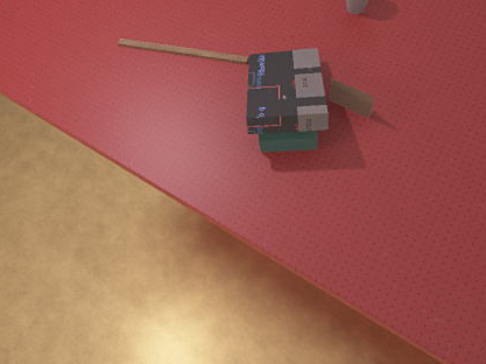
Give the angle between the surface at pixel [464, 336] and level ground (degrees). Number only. 0
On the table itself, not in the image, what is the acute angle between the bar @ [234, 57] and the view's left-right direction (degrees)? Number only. 16
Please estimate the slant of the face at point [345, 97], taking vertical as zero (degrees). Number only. 0
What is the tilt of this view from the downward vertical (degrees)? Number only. 23
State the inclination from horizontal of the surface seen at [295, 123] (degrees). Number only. 68
